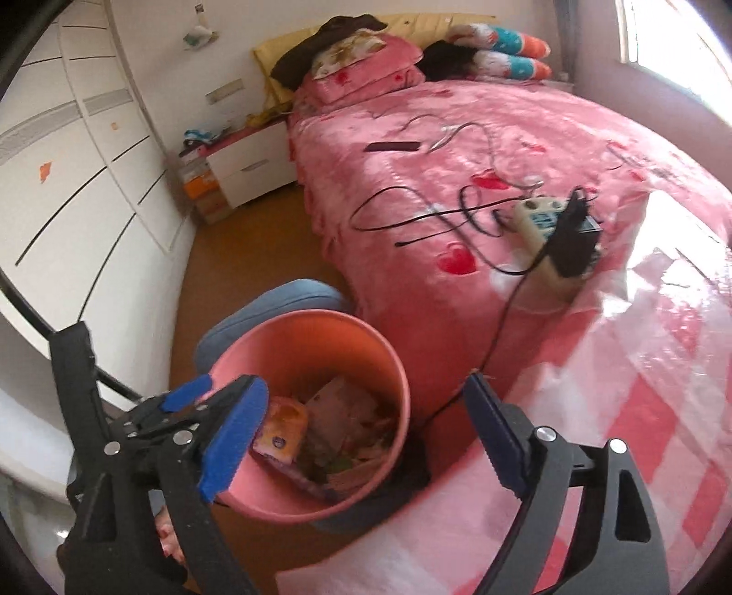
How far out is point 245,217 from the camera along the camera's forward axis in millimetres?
1555

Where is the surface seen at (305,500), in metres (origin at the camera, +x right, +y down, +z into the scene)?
(-0.074, 0.229, 0.264)

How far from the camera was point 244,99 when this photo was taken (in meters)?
1.361

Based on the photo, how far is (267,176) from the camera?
150.1cm

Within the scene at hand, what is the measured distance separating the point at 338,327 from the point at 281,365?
0.100 metres

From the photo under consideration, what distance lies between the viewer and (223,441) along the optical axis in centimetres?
7.1

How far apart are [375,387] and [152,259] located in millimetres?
1329

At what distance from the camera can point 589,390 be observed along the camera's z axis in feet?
0.370

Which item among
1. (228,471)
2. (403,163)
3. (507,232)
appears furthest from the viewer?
(403,163)

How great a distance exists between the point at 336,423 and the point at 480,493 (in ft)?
0.890

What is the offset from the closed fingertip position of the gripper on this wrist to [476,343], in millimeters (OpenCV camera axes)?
(103, 2, 129)

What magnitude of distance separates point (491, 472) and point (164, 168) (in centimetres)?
211.7

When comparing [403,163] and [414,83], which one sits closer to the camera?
[403,163]

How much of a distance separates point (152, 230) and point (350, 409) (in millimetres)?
1447

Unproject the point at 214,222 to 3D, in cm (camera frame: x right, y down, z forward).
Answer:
(-103.1, -54.0, 163.1)

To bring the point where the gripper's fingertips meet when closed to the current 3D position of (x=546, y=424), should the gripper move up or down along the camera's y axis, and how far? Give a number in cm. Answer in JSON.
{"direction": "down", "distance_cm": 2.1}

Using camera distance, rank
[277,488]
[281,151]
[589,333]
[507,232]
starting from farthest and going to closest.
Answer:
[281,151], [507,232], [277,488], [589,333]

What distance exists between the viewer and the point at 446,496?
9.6 centimetres

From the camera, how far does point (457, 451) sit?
23.4cm

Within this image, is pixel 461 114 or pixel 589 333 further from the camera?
pixel 461 114

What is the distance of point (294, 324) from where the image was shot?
300 mm

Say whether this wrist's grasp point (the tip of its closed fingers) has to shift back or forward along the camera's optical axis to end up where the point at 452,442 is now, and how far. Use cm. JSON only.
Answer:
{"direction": "forward", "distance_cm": 11.1}

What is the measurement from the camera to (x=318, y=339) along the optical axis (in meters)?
0.317

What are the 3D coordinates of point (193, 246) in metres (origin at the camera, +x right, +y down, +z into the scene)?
(-1.120, -0.363, 1.522)

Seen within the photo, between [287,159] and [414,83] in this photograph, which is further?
[287,159]

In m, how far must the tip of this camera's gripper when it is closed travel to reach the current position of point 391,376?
0.146

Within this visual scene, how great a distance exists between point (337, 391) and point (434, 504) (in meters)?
0.282
